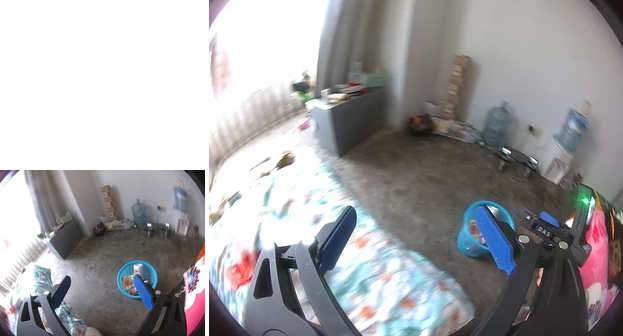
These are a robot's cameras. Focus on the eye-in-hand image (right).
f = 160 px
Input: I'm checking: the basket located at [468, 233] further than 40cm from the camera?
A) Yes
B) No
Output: A
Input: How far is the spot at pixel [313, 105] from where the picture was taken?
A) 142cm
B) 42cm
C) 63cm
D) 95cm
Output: D
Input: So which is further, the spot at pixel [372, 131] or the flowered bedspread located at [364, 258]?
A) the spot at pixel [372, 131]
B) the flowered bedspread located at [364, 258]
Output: A
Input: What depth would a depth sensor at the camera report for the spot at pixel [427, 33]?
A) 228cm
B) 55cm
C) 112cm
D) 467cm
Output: C
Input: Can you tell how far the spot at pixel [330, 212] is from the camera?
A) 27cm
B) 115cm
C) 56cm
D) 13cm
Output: A
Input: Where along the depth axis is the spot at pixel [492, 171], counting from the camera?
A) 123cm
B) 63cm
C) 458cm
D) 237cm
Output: A
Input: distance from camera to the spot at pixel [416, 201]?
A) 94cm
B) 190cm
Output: A
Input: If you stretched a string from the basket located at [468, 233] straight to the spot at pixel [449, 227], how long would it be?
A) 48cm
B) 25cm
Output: B
